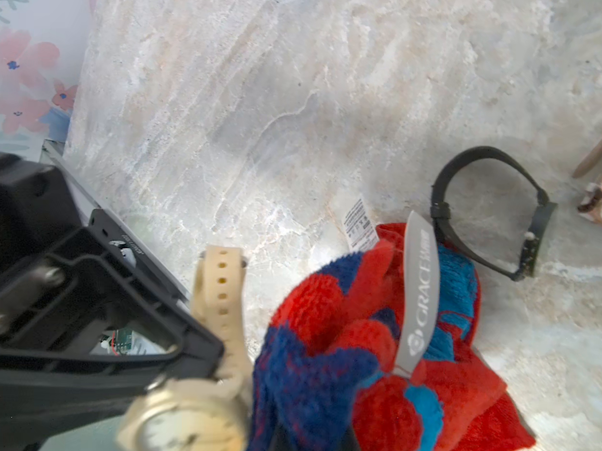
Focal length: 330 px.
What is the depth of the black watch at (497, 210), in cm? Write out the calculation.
Real size ~ 7.5 cm
Opposite edges: (436, 180), (544, 233)
Size in pixels = sqrt((544 - 436)**2 + (233 - 180)**2) = 120 px
Distance = focal length * real size / size in pixels = 330 * 7.5 / 120 = 20.6 cm
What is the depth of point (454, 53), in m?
0.222
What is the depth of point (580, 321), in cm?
18.7
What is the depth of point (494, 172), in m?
0.210
